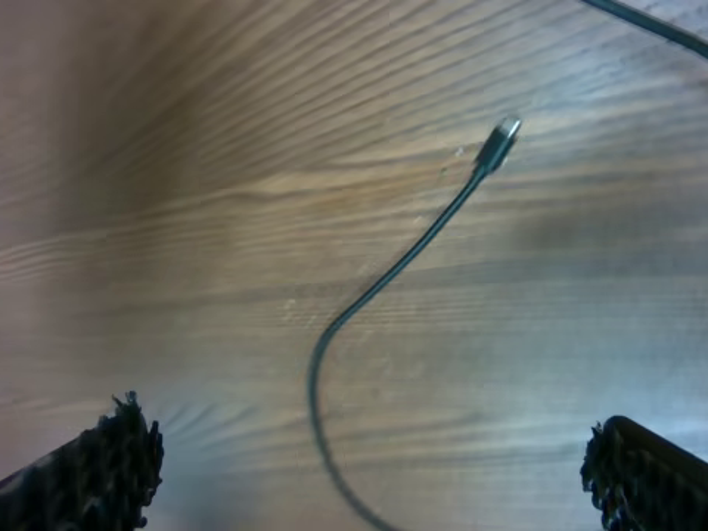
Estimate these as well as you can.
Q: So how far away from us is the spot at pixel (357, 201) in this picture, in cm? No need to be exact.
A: 28 cm, roughly.
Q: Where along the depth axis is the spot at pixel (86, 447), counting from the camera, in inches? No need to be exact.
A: About 3 in.
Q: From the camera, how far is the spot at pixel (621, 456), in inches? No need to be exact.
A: That's 3 in.
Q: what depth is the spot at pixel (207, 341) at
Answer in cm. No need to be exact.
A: Around 38 cm.
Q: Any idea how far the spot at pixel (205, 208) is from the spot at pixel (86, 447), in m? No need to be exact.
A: About 0.28 m, straight-line.
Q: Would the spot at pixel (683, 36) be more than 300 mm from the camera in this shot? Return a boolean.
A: false
